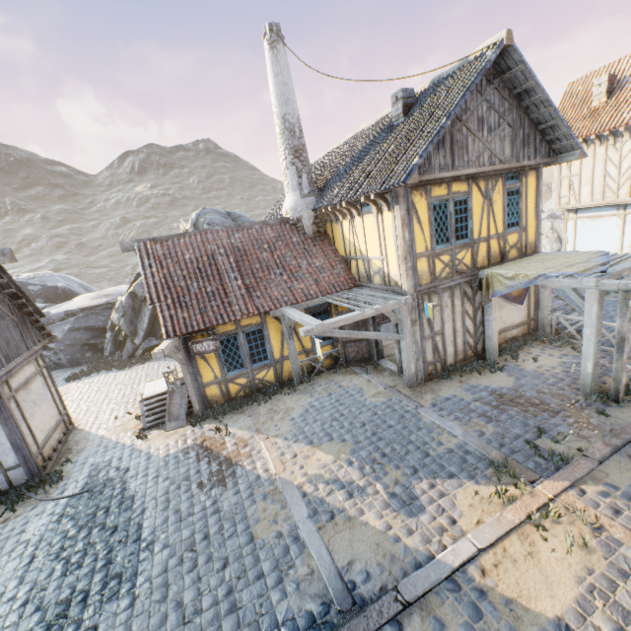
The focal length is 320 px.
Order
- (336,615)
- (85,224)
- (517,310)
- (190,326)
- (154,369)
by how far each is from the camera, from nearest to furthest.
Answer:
(336,615) → (190,326) → (517,310) → (154,369) → (85,224)

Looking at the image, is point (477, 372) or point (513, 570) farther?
point (477, 372)

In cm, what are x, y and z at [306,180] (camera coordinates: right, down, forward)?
(-36, -512, 1201)

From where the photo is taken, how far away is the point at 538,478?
5.96 m

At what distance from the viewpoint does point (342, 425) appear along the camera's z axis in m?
8.59

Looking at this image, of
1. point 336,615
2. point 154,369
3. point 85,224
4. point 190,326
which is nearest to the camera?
point 336,615

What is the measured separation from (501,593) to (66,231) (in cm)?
8172

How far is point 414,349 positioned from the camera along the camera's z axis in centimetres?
953

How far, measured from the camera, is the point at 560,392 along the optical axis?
8.30 metres

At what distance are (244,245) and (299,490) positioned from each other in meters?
8.17

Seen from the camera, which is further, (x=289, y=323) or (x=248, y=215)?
(x=248, y=215)

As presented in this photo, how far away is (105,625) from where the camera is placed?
15.9 ft

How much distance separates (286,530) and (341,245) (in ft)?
29.7

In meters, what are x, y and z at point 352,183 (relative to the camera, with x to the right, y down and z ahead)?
(1.17, -4.15, 9.95)

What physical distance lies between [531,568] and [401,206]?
7.67 metres

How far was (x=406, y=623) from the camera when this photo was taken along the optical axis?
4.23 meters

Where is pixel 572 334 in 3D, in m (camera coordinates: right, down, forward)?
(9.21, 0.69, 11.31)

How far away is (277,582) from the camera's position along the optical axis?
5.01m

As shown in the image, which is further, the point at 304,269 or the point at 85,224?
the point at 85,224

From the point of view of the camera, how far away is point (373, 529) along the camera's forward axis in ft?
18.3

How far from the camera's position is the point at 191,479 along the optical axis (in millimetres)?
7586

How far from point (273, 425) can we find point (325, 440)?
181 cm

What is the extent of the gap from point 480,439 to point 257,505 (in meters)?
5.13
